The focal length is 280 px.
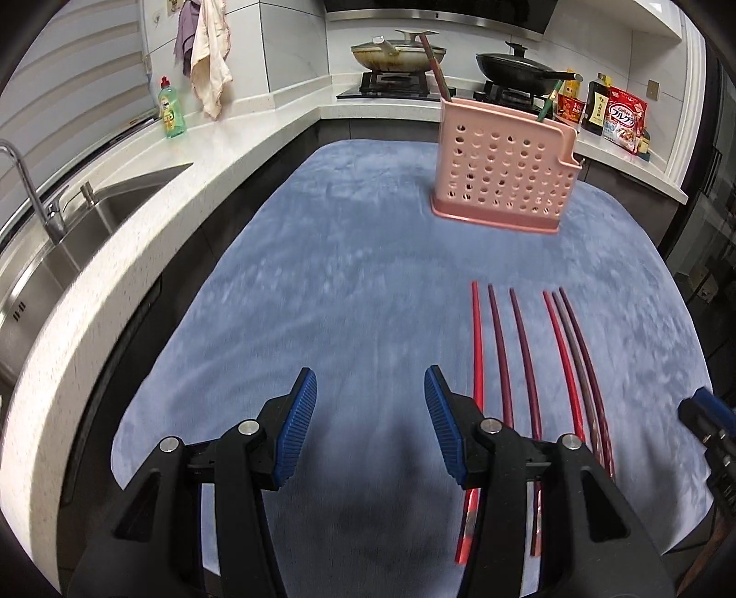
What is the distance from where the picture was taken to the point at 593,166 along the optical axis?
0.572 metres

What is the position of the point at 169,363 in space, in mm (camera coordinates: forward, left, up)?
(208, 183, -59)

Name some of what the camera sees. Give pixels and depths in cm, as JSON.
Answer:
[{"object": "blue mat", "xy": [349, 257], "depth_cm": 28.8}, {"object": "pink holder", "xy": [503, 177], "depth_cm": 27.8}, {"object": "loose chopsticks", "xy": [528, 363], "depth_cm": 20.2}]

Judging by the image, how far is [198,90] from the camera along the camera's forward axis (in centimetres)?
53.9

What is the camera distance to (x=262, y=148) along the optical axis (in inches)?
16.72

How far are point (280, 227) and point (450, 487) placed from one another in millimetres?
320

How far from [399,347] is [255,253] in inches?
7.63

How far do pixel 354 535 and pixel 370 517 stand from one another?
17mm

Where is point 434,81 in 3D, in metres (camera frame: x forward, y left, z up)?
(0.925, -0.283, 0.930)

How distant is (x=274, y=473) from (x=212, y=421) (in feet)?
0.511

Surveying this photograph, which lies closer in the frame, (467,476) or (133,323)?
(467,476)

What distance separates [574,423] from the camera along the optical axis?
0.166 m

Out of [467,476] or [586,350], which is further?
[586,350]

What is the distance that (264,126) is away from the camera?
1.647 ft

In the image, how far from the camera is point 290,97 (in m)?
0.692

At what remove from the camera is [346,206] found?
13.95 inches

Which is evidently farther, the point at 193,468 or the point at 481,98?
the point at 481,98

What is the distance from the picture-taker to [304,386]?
10.7 centimetres
